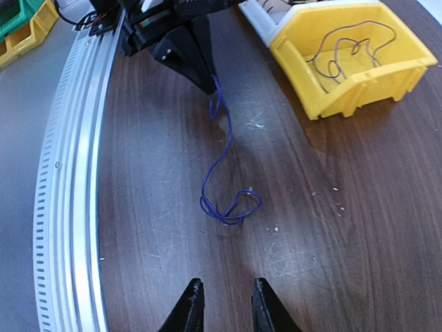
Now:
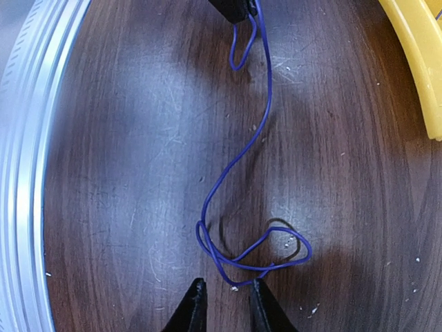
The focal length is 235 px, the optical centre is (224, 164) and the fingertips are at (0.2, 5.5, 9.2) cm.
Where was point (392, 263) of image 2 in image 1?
[317, 193]
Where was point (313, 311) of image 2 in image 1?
[276, 229]
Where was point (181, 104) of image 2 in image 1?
[182, 137]
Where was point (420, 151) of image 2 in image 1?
[317, 131]
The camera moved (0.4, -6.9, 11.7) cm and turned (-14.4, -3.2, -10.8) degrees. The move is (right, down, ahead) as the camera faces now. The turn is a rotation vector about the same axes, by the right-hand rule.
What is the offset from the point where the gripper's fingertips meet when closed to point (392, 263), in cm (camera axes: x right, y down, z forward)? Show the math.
Match in image 1: (317, 193)
Lens distortion: too large to triangulate
Depth ≈ 10.9 cm
Right of the camera ≈ 10.3 cm
Down from the camera ≈ 6.1 cm
Offset = (right, down, depth) − fingertips = (10.3, 6.1, 10.9) − (0.2, 5.5, 9.2) = (10.1, 0.6, 1.7) cm
Would the fingertips close on that exact spot? no
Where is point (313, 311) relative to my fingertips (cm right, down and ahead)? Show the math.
Match in image 1: (276, 229)
Lens distortion: too large to triangulate
Depth ≈ 11.2 cm
Right of the camera ≈ 5.2 cm
Down from the camera ≈ 8.6 cm
Offset = (right, down, depth) − fingertips = (5.2, 8.6, 11.2) − (0.2, 5.5, 9.2) = (5.0, 3.1, 2.0) cm
Would the fingertips close on that exact spot? no
